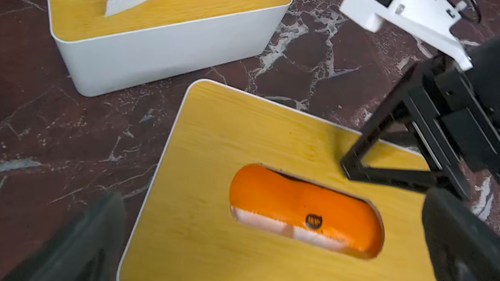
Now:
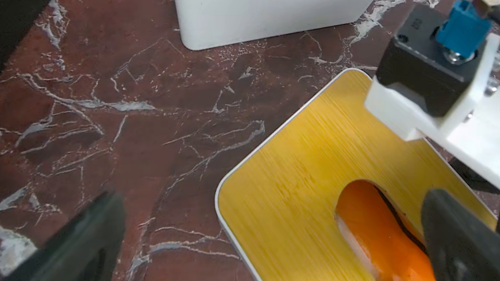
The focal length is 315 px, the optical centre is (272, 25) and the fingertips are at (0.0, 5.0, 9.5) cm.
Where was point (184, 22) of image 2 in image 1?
[73, 70]
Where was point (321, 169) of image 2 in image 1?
[210, 190]
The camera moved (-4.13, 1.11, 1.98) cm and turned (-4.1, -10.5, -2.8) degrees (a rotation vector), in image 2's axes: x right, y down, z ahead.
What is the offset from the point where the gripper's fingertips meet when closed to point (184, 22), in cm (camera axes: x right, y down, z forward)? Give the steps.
In image 1: (73, 70)
Lens distortion: small
Corrected for the turn = (73, 70) rotated by (4.1, 10.5, 2.8) degrees = (146, 37)
Shift in x = 146 - 184 = -38 px
Pixels from centre = 146 - 272 = -126 px
Depth = (focal length * move right - pixels from centre * move ahead) / shift = (315 * (-4.13) - (-126) * 1.98) / (-38) = (-1300.95 - (-249.48)) / (-38) = -1051.47 / (-38) = 27.7 cm
Right of the camera = (x - centre x) * depth / focal length = (184 - 272) * 27.7 / 315 = -7.7 cm
Down from the camera = (y - centre y) * depth / focal length = (22 - 25) * 27.7 / 315 = -0.3 cm
From the fingertips = (right, down, depth) - fingertips = (-7.7, -0.3, 27.7) - (0.0, 5.0, 9.5) = (-7.7, -5.3, 18.2) cm
Between the fingers? no
